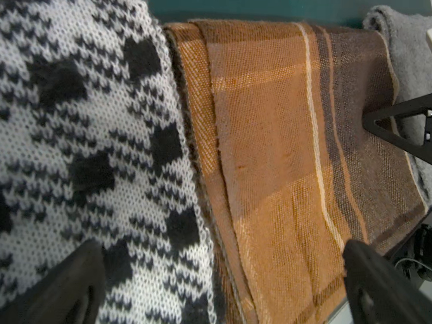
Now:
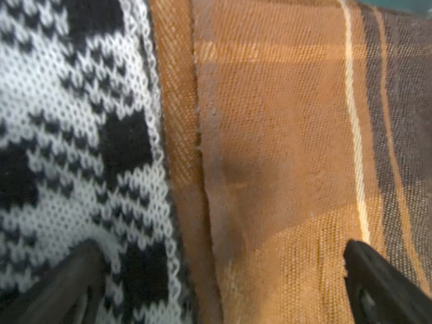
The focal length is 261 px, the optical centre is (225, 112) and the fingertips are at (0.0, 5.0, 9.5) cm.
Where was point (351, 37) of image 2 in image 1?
[309, 55]
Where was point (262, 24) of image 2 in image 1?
[252, 58]
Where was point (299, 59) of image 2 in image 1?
[276, 78]
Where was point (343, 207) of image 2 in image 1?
[307, 175]
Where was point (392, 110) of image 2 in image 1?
[336, 104]
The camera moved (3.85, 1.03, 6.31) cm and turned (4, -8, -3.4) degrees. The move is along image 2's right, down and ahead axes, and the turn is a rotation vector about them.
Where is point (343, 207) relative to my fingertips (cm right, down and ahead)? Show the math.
Match in image 1: (307, 175)
Lens distortion: small
Without the rotation = (307, 175) rotated by (-4, 8, 3.4) degrees = (347, 205)
Parallax in x = 347 - 343 = 4 px, too small to triangulate
Estimated depth ~ 15.1 cm
Right of the camera ~ 6.8 cm
Down from the camera ~ 5.2 cm
From the fingertips = (right, down, depth) - fingertips = (6.8, 5.2, 15.1) - (0.0, 5.0, 9.5) = (6.8, 0.2, 5.6) cm
Would closing now pinch that exact spot? no
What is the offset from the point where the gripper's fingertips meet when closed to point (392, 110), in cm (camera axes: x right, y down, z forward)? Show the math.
Match in image 1: (336, 104)
Lens distortion: small, but non-square pixels can throw off triangulation
Estimated depth ~ 17.5 cm
Right of the camera = (x - centre x) * depth / focal length = (392 - 225) * 17.5 / 261 = 11.2 cm
Down from the camera = (y - centre y) * depth / focal length = (110 - 112) * 17.5 / 261 = -0.1 cm
From the fingertips = (right, down, depth) - fingertips = (11.2, -0.1, 17.5) - (0.0, 5.0, 9.5) = (11.2, -5.1, 8.0) cm
Would closing now pinch that exact spot? no
